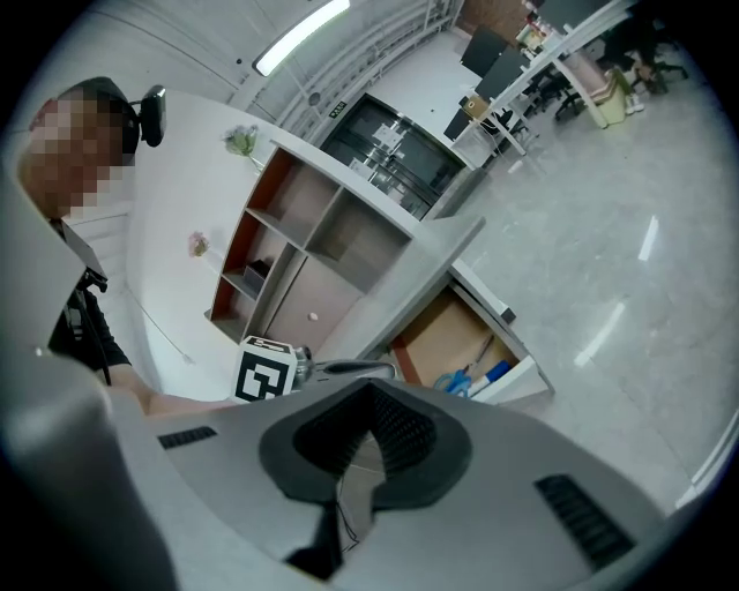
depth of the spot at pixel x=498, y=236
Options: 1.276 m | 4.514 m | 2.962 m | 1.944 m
1.276 m
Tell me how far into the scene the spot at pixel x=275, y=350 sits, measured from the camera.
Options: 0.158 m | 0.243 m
0.158 m
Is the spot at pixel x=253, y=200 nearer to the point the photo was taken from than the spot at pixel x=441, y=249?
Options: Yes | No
No
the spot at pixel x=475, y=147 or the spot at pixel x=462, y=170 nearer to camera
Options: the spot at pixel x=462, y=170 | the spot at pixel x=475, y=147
the spot at pixel x=475, y=147
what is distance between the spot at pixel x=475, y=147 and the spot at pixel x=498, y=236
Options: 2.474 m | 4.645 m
2.474 m
